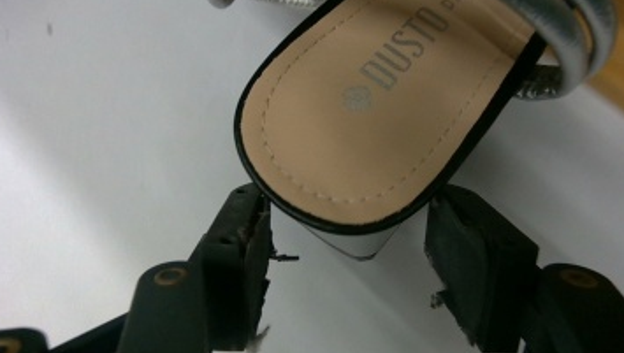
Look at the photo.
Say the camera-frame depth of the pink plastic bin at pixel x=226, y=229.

not in the image

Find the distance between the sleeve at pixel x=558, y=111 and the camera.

no sleeve in view

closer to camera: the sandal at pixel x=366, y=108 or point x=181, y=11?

the sandal at pixel x=366, y=108

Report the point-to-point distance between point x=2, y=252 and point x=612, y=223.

around 250 mm

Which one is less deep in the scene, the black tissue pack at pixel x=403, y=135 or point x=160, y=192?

not found

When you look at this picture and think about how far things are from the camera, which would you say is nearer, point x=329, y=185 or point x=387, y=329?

point x=329, y=185

